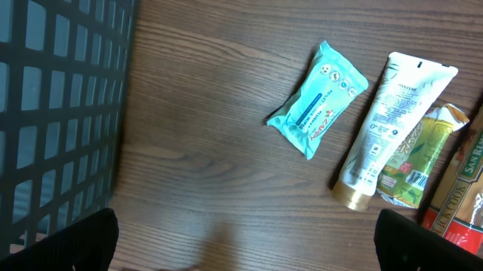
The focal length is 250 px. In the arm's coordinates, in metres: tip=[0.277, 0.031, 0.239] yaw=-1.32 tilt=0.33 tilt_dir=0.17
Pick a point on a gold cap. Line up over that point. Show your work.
Gold cap: at (351, 198)
Spot straight below the gripper: (236, 137)
Offset right in the picture ≈ 0.146 m
Offset up in the picture ≈ -0.072 m
Picture right, in the arm's axes = (cos(yaw), sin(yaw)) = (cos(-1.32), sin(-1.32)) = (0.248, -0.969)
Picture up, in the arm's axes = (-sin(yaw), cos(yaw)) = (0.969, 0.248)
Move = offset right × picture right + offset up × picture up = 0.146 × (0.248, -0.969) + (-0.072) × (0.969, 0.248) = (-0.034, -0.159) m
Target = tip + move = (0.277, 0.031) + (-0.034, -0.159) = (0.243, -0.128) m
Length of the move = √((-0.034)² + (-0.159)²) = 0.163 m
Lined up before moving (within 0.02 m)? 0.163 ≥ 0.02, so no
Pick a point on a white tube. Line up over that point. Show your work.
White tube: at (416, 78)
Spot straight below the gripper: (236, 137)
Offset right in the picture ≈ 0.225 m
Offset up in the picture ≈ 0.081 m
Picture right, in the arm's axes = (cos(yaw), sin(yaw)) = (cos(-1.32), sin(-1.32)) = (0.248, -0.969)
Picture up, in the arm's axes = (-sin(yaw), cos(yaw)) = (0.969, 0.248)
Move = offset right × picture right + offset up × picture up = 0.225 × (0.248, -0.969) + 0.081 × (0.969, 0.248) = (0.134, -0.198) m
Target = tip + move = (0.277, 0.031) + (0.134, -0.198) = (0.411, -0.167) m
Length of the move = √(0.134² + (-0.198)²) = 0.239 m
Lined up before moving (within 0.02 m)? 0.239 ≥ 0.02, so no
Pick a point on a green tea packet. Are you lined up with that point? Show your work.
Green tea packet: at (408, 168)
Spot straight below the gripper: (236, 137)
Offset right in the picture ≈ 0.216 m
Offset up in the picture ≈ -0.032 m
Picture right, in the arm's axes = (cos(yaw), sin(yaw)) = (cos(-1.32), sin(-1.32)) = (0.248, -0.969)
Picture up, in the arm's axes = (-sin(yaw), cos(yaw)) = (0.969, 0.248)
Move = offset right × picture right + offset up × picture up = 0.216 × (0.248, -0.969) + (-0.032) × (0.969, 0.248) = (0.023, -0.217) m
Target = tip + move = (0.277, 0.031) + (0.023, -0.217) = (0.300, -0.186) m
Length of the move = √(0.023² + (-0.217)²) = 0.218 m
Lined up (within 0.02 m)? 0.218 ≥ 0.02, so no
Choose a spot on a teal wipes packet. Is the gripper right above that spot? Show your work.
Teal wipes packet: at (334, 83)
Spot straight below the gripper: (236, 137)
Offset right in the picture ≈ 0.121 m
Offset up in the picture ≈ 0.072 m
Picture right, in the arm's axes = (cos(yaw), sin(yaw)) = (cos(-1.32), sin(-1.32)) = (0.248, -0.969)
Picture up, in the arm's axes = (-sin(yaw), cos(yaw)) = (0.969, 0.248)
Move = offset right × picture right + offset up × picture up = 0.121 × (0.248, -0.969) + 0.072 × (0.969, 0.248) = (0.100, -0.099) m
Target = tip + move = (0.277, 0.031) + (0.100, -0.099) = (0.377, -0.068) m
Length of the move = √(0.100² + (-0.099)²) = 0.141 m
Lined up (within 0.02 m)? 0.141 ≥ 0.02, so no
